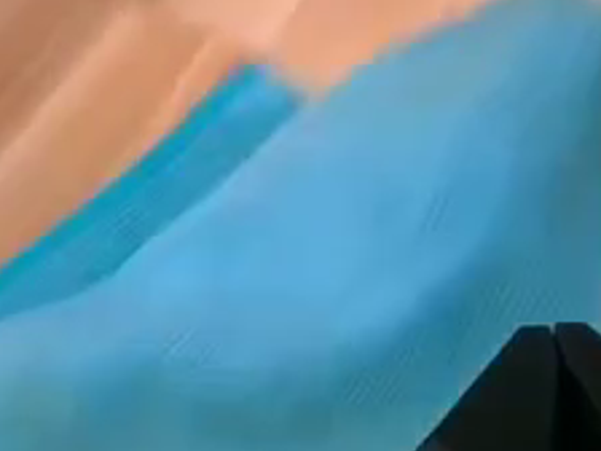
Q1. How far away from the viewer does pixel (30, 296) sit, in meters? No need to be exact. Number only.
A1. 0.21

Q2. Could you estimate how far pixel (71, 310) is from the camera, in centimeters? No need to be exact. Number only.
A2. 21

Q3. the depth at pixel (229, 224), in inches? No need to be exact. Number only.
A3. 9

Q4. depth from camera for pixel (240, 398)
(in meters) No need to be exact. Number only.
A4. 0.19

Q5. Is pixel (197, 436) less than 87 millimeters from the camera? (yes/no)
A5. No

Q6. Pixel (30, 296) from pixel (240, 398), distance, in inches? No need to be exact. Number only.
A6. 2

